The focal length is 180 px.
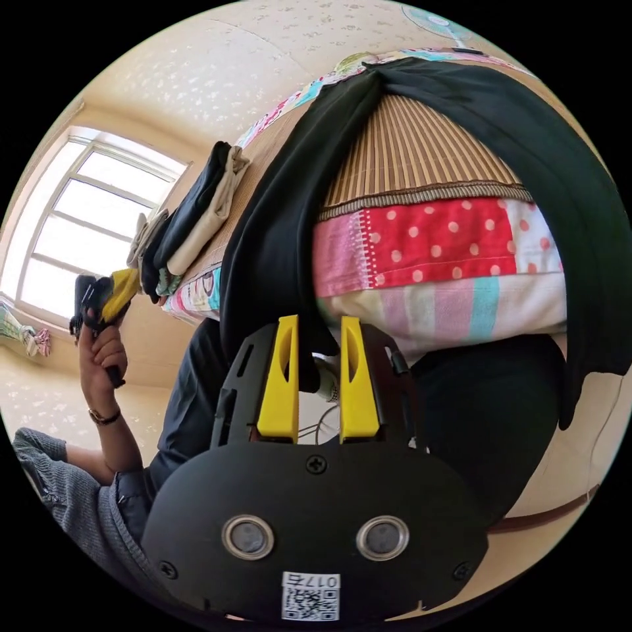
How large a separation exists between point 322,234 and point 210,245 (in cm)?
42.4

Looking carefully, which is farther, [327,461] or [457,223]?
[457,223]

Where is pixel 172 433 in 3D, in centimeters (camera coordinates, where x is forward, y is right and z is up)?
(34.7, -38.0, -28.2)

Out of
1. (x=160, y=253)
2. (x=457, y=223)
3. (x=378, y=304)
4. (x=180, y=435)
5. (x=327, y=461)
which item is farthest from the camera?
(x=160, y=253)

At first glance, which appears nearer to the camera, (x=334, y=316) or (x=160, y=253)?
(x=334, y=316)

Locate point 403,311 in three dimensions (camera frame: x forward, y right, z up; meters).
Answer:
(0.173, 0.088, 0.015)

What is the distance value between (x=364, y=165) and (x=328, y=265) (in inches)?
5.50

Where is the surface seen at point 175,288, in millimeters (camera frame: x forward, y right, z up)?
(699, -657, 178)

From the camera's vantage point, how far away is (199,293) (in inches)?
17.71

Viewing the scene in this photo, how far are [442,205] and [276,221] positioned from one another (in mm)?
204

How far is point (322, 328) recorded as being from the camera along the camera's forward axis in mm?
251

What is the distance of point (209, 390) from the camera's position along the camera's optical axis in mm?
423

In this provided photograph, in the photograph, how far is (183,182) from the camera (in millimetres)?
1400

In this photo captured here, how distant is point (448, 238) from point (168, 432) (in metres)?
0.68

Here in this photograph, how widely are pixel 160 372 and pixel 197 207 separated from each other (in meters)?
2.25

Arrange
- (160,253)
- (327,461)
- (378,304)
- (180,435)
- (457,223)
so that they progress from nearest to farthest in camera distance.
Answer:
(327,461)
(457,223)
(378,304)
(180,435)
(160,253)

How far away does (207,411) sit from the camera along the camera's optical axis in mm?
391

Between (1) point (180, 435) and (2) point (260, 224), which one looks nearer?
(2) point (260, 224)

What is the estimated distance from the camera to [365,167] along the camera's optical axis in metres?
0.17

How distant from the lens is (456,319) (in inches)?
5.72

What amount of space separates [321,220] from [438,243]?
127 mm

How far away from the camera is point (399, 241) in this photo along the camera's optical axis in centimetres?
14.7

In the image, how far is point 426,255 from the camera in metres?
0.14
